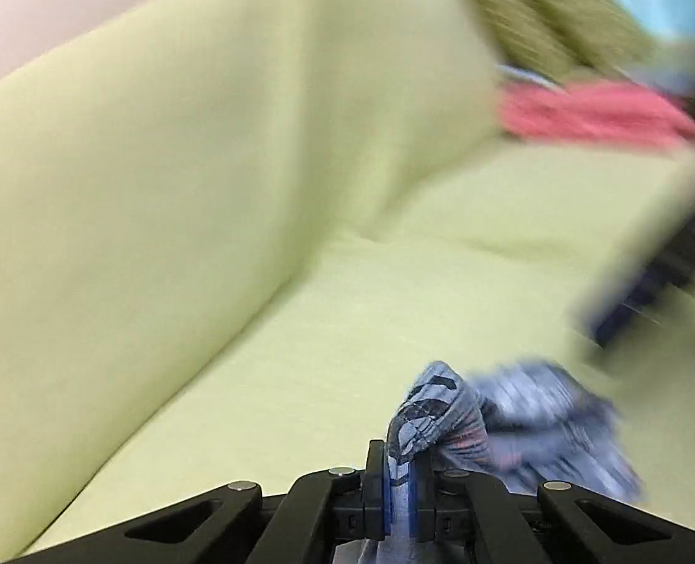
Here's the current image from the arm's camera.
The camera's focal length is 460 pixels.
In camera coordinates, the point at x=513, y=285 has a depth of 45.1 cm.
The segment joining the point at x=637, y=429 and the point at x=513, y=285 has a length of 22.3 cm.
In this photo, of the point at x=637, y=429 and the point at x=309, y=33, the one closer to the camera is the point at x=637, y=429.
